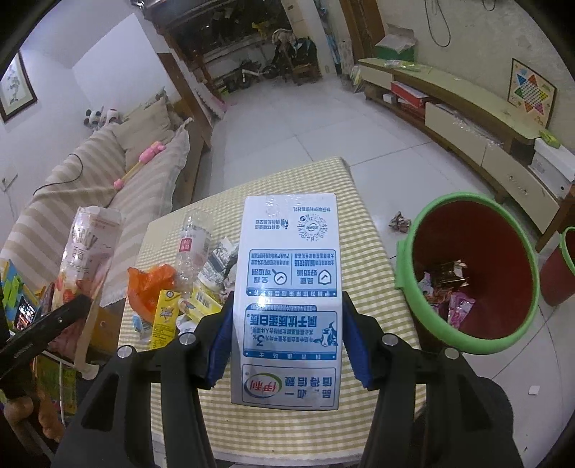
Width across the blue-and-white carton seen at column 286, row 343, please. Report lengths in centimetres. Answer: 5.0 cm.
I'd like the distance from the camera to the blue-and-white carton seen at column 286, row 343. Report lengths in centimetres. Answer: 9.0 cm.
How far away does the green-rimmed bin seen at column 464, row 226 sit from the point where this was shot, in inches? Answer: 11.8 in.
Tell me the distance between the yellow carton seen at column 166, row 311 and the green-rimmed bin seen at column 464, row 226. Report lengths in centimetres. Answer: 50.8 cm.
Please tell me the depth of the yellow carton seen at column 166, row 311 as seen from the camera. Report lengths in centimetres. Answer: 27.7 cm.
